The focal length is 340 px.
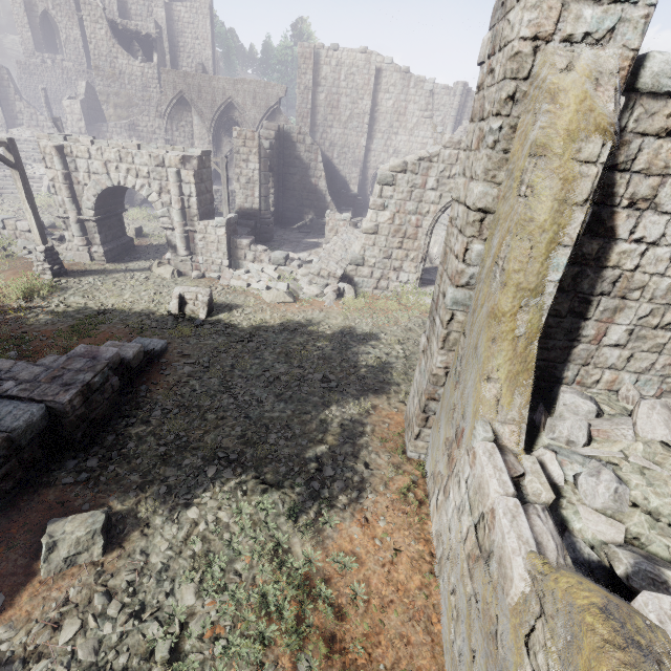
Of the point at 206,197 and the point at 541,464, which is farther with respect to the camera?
the point at 206,197

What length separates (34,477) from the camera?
18.6ft

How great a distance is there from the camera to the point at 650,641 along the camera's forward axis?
79.4 inches

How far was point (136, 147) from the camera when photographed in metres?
13.2

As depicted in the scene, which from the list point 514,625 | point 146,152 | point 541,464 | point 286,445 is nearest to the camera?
point 514,625

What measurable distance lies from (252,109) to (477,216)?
31.7m

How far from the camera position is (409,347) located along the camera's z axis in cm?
1088

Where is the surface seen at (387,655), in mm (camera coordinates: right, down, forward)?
(617, 3808, 3988)

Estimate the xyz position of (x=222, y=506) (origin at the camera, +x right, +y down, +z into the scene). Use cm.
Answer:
(-185, 281, 549)

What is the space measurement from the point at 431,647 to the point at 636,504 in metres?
2.96

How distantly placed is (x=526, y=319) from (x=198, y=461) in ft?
19.4

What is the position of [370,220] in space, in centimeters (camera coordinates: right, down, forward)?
(143, -468, 1366)

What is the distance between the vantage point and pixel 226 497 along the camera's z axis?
18.4ft

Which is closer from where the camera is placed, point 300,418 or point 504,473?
point 504,473

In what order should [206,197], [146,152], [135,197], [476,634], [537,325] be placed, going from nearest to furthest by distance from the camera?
[476,634]
[537,325]
[146,152]
[206,197]
[135,197]

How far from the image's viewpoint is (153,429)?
689 centimetres

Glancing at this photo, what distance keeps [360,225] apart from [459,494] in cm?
2134

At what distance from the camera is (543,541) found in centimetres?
299

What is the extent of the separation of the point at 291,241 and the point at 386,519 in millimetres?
17138

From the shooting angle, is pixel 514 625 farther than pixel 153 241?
No

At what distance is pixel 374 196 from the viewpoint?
1351cm

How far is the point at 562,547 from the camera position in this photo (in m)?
3.06

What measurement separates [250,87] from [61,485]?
3272 centimetres
